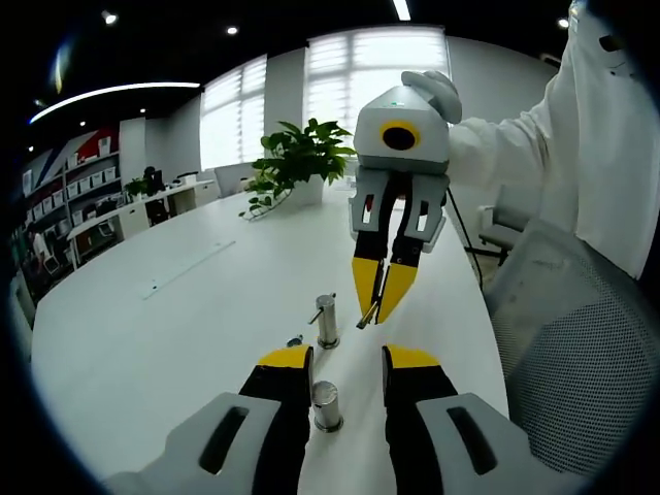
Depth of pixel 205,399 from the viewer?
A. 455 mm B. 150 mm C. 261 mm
B. 150 mm
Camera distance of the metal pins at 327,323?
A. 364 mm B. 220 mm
B. 220 mm
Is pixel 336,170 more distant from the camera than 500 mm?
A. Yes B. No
A. Yes
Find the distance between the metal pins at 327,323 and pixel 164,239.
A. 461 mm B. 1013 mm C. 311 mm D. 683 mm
D. 683 mm
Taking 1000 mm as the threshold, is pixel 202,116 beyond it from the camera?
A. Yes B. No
A. Yes
